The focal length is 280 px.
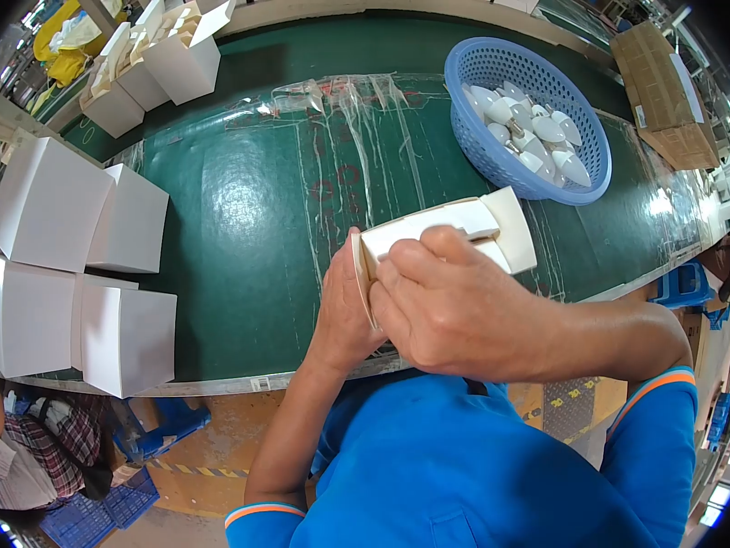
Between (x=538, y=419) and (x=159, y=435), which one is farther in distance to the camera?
(x=538, y=419)

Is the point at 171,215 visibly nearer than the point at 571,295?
Yes

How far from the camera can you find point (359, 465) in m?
0.225

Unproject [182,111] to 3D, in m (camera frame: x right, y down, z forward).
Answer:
(-0.315, -0.287, 0.351)

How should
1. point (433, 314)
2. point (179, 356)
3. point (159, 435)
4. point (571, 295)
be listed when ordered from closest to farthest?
point (433, 314) → point (179, 356) → point (571, 295) → point (159, 435)

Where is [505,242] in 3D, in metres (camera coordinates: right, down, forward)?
(0.119, -0.027, 0.215)

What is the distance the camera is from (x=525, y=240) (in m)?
0.194

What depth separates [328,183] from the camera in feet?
1.125

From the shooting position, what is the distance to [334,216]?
0.338 m

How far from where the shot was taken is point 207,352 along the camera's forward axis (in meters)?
0.308

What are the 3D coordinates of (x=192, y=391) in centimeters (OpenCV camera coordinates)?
(-22.7, 15.4, 29.5)

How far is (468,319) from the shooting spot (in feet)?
0.447

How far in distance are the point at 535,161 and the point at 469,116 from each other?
0.119m

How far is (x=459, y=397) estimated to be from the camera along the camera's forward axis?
28.8 centimetres

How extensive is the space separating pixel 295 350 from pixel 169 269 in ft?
0.677

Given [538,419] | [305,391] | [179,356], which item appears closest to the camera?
[305,391]

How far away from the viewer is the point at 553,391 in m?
1.109

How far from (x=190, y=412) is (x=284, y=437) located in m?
1.010

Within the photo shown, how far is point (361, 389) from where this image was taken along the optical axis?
0.386 m

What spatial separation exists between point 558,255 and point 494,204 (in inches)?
9.28

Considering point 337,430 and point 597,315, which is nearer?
point 597,315

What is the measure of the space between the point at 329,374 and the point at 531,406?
1304mm

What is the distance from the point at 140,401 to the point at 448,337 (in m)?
1.569
